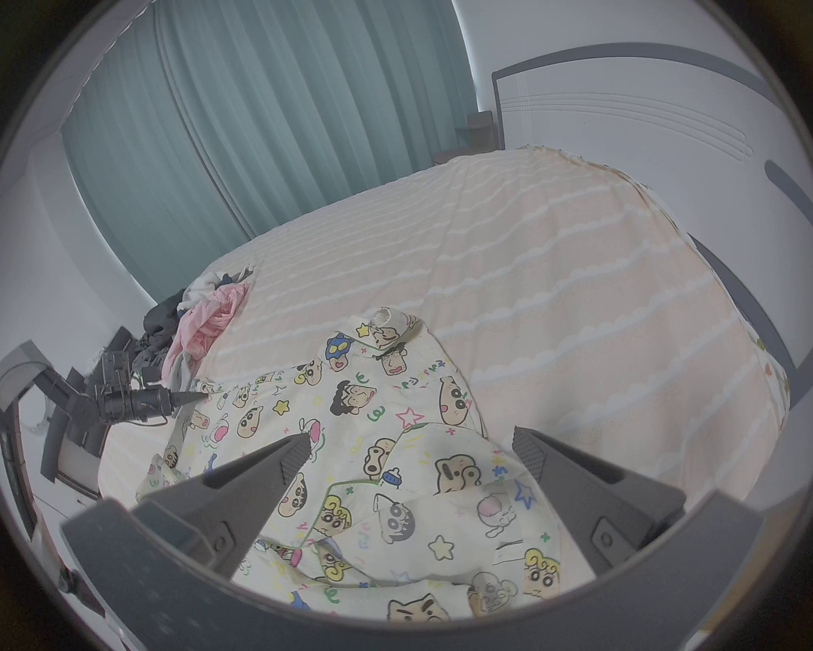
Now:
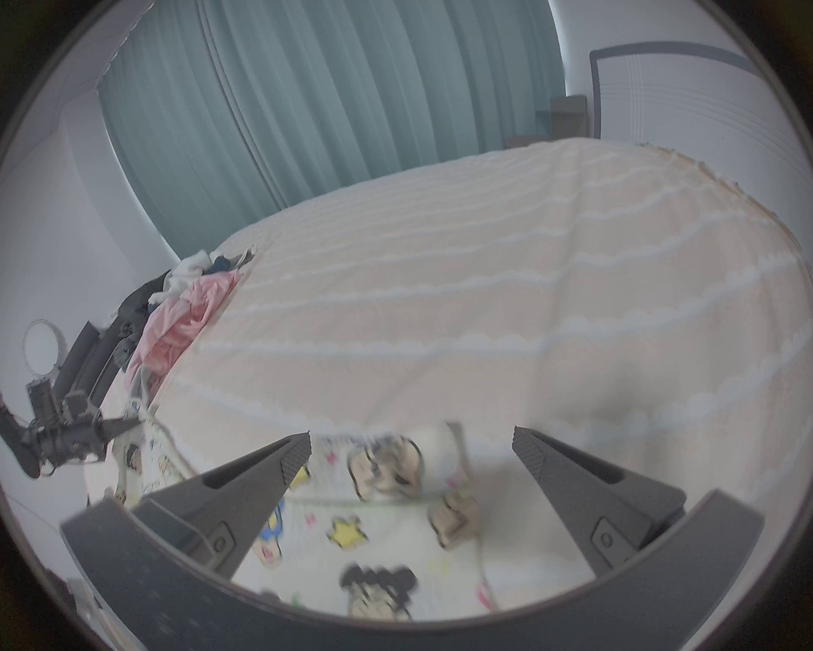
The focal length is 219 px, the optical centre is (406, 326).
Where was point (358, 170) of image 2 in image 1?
[314, 198]
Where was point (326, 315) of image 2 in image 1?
[329, 284]
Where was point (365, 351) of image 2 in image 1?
[355, 290]
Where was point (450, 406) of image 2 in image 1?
[394, 295]
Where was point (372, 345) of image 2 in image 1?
[357, 287]
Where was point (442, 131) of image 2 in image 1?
[381, 157]
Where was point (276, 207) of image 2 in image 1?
[245, 237]
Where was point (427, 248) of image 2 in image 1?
[378, 244]
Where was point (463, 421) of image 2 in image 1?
[400, 297]
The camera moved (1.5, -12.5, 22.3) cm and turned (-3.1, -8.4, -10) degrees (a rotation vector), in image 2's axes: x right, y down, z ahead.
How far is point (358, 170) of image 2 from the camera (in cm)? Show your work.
In image 1: (314, 198)
Lens distortion: too large to triangulate
Depth by eye ≈ 105.2 cm
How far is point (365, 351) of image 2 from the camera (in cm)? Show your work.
In image 1: (355, 290)
Lens distortion: small
With the camera's turn undone = (355, 290) rotated by (3.1, 8.4, 10) degrees = (395, 273)
Parallax in y = 273 - 351 = -78 px
Pixels from centre = 273 - 326 = -53 px
Depth = (focal length × move down - pixels from centre × move ahead) / parallax = (219 × (-12.5) - (-53) × 22.3) / (-78) = (-2737.5 - (-1181.9)) / (-78) = -1555.6 / (-78) = 19.9 cm
